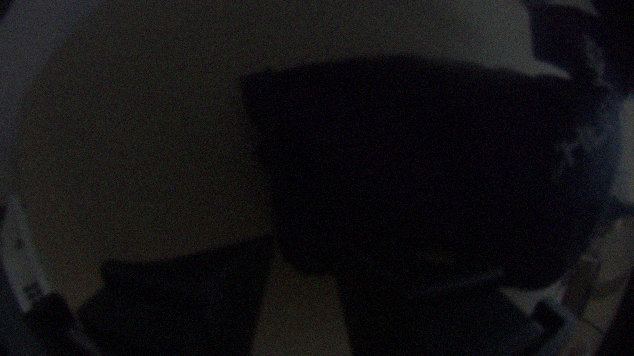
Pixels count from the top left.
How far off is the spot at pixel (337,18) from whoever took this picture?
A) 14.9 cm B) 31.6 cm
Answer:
A) 14.9 cm
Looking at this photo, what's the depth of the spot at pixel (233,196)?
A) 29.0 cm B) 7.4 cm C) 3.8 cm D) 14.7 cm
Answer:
D) 14.7 cm
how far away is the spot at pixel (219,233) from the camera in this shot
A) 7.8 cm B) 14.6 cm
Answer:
B) 14.6 cm
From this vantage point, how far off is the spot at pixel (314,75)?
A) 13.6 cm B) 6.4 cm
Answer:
A) 13.6 cm
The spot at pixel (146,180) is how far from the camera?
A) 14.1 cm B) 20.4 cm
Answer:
A) 14.1 cm
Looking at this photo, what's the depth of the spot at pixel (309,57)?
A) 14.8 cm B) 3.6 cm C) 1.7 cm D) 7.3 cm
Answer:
A) 14.8 cm
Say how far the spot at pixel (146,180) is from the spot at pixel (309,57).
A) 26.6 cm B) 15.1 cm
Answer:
B) 15.1 cm
